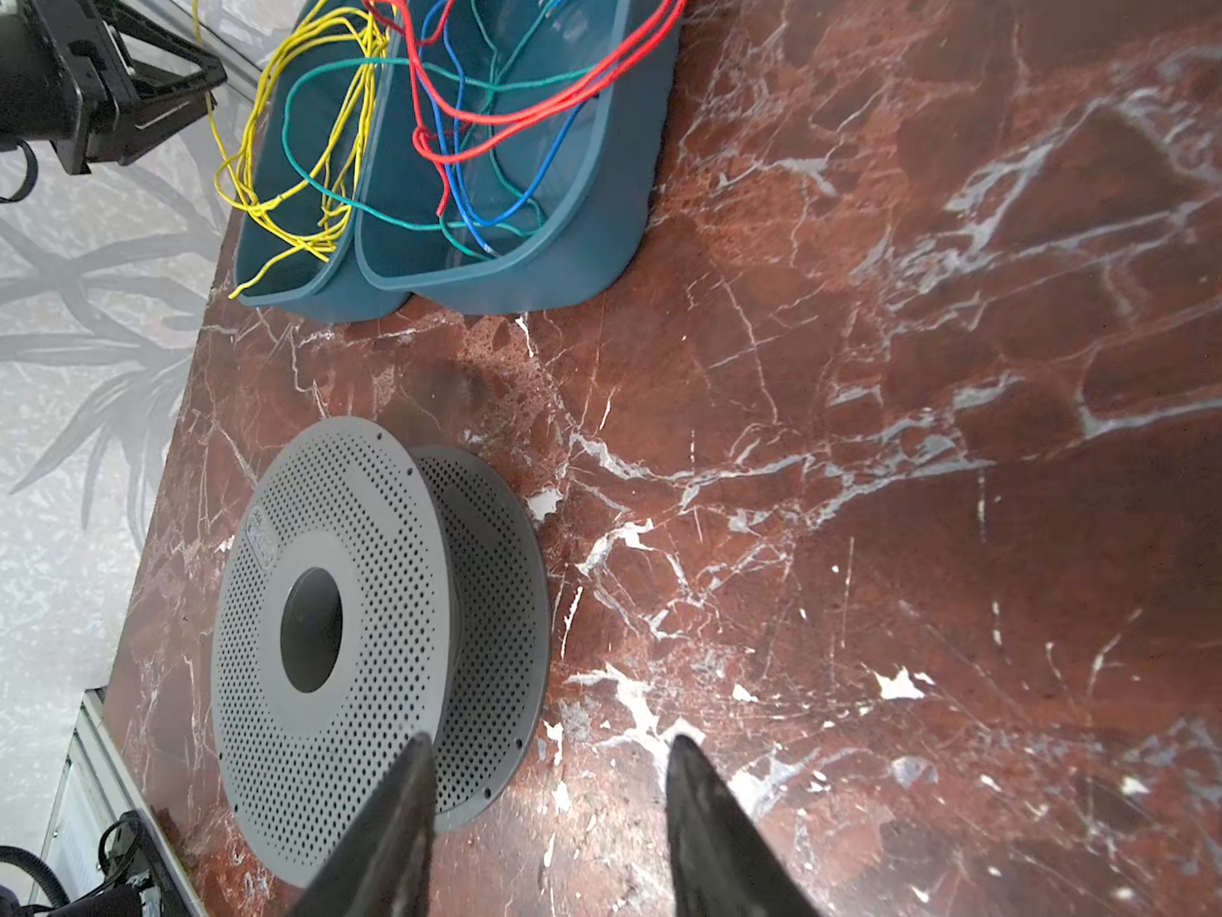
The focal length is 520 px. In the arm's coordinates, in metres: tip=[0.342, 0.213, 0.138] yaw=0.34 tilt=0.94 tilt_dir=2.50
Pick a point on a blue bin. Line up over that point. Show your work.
Blue bin: pixel (554, 269)
Spot straight below the gripper: (745, 683)
Offset right in the picture ≈ -0.050 m
Offset up in the picture ≈ 0.160 m
Picture right, in the arm's axes = (cos(yaw), sin(yaw)) = (cos(0.34), sin(0.34)) = (0.943, 0.333)
Picture up, in the arm's axes = (-sin(yaw), cos(yaw)) = (-0.333, 0.943)
Move = offset right * picture right + offset up * picture up = -0.050 * (0.943, 0.333) + 0.160 * (-0.333, 0.943) = (-0.100, 0.134) m
Goal = tip + move = (0.342, 0.213) + (-0.100, 0.134) = (0.242, 0.347) m
Length of the move = sqrt((-0.100)^2 + 0.134^2) = 0.167 m
Lined up before the move (within 0.02 m)? 0.167 >= 0.02, so no
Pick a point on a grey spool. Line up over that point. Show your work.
Grey spool: pixel (381, 622)
Spot straight below the gripper: (745, 683)
Offset right in the picture ≈ -0.127 m
Offset up in the picture ≈ 0.021 m
Picture right, in the arm's axes = (cos(yaw), sin(yaw)) = (cos(0.34), sin(0.34)) = (0.943, 0.333)
Picture up, in the arm's axes = (-sin(yaw), cos(yaw)) = (-0.333, 0.943)
Move = offset right * picture right + offset up * picture up = -0.127 * (0.943, 0.333) + 0.021 * (-0.333, 0.943) = (-0.127, -0.022) m
Goal = tip + move = (0.342, 0.213) + (-0.127, -0.022) = (0.215, 0.191) m
Length of the move = sqrt((-0.127)^2 + (-0.022)^2) = 0.129 m
Lined up before the move (within 0.02 m)? 0.129 >= 0.02, so no
